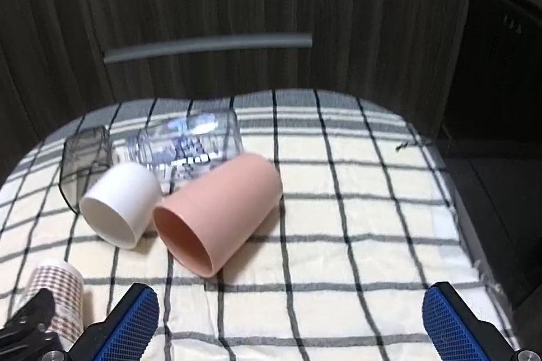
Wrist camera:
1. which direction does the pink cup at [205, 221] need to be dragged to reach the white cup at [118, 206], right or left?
Left
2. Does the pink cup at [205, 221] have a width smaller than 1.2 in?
Nope
